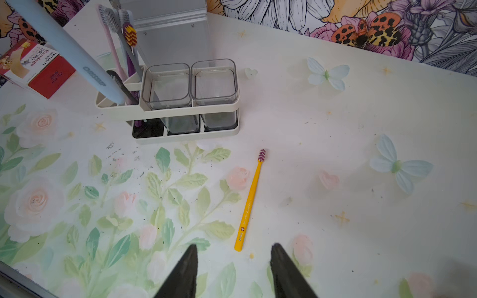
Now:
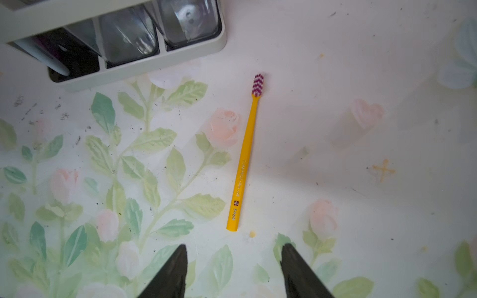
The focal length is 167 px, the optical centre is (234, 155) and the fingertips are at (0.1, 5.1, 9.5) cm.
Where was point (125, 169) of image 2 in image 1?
[169, 197]
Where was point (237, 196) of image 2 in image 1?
[243, 224]
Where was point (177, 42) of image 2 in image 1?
[211, 128]
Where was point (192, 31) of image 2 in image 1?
[221, 124]
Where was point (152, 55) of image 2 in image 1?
[195, 132]
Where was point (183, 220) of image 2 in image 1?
[203, 239]
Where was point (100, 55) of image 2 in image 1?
[166, 127]
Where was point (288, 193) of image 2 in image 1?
[278, 227]
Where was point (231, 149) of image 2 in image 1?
[242, 192]
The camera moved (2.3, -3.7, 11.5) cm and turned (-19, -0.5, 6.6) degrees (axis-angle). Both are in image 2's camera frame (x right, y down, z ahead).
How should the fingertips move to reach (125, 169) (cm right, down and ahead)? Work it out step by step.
Same point in image 1: (169, 197)
Lens distortion: small
Corrected for the turn = (169, 197) rotated by (19, 0.5, -6.6) degrees = (175, 148)
Shift in x = 175 - 125 = 50 px
Pixels from centre = 175 - 234 = -59 px
Depth = (focal length * move right - pixels from centre * move ahead) / shift = (167 * 2.3 - (-59) * 11.5) / 50 = (384.1 - (-678.5)) / 50 = 1062.6 / 50 = 21.3 cm
Right of the camera = (x - centre x) * depth / focal length = (125 - 234) * 21.3 / 167 = -13.9 cm
Down from the camera = (y - centre y) * depth / focal length = (169 - 155) * 21.3 / 167 = 1.8 cm
From the fingertips = (right, down, depth) - fingertips = (-13.9, 1.8, 21.3) - (0.1, 5.1, 9.5) = (-14.0, -3.3, 11.8) cm
Is that point where the fingertips would close? no
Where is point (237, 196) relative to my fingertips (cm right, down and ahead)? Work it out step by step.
Same point in image 1: (243, 224)
Lens distortion: small, but non-square pixels can throw off triangulation
Estimated depth: about 20.2 cm
Right of the camera: about 0.4 cm
Down from the camera: about 4.6 cm
From the fingertips = (right, down, depth) - fingertips = (0.4, 4.6, 20.2) - (0.1, 5.1, 9.5) = (0.3, -0.5, 10.7) cm
Is that point where the fingertips would close? no
